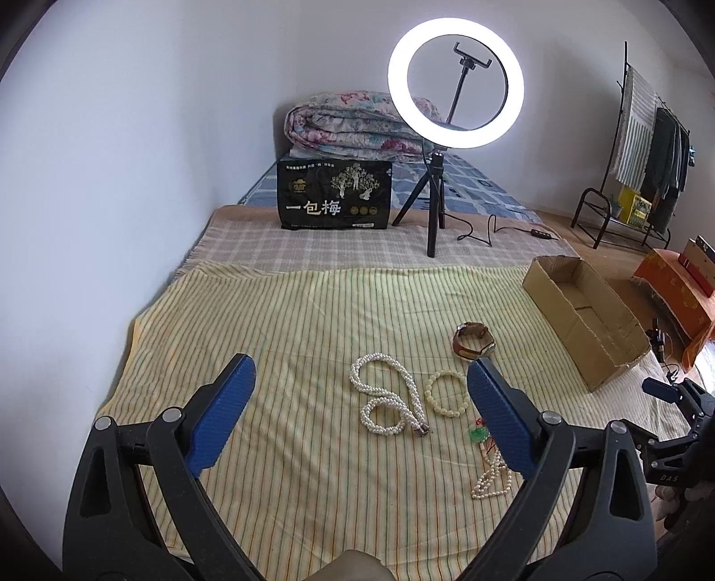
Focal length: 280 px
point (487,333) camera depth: 34 centimetres
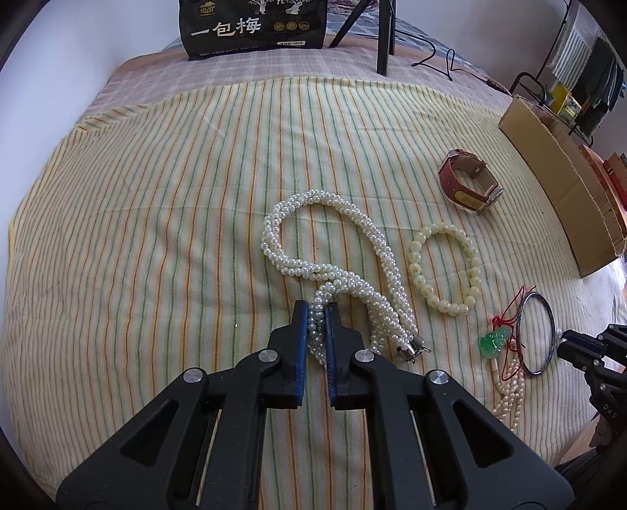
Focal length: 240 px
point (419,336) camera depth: 12 centimetres
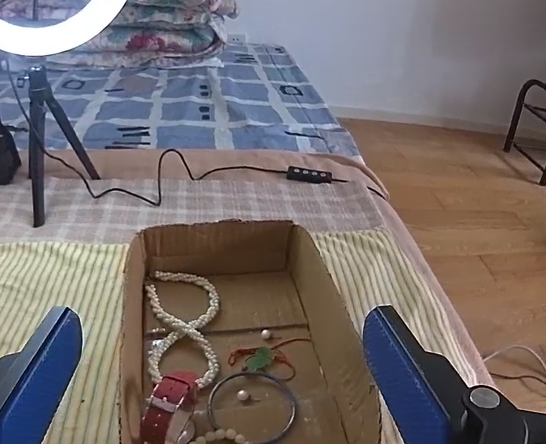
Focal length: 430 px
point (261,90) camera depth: 108 centimetres
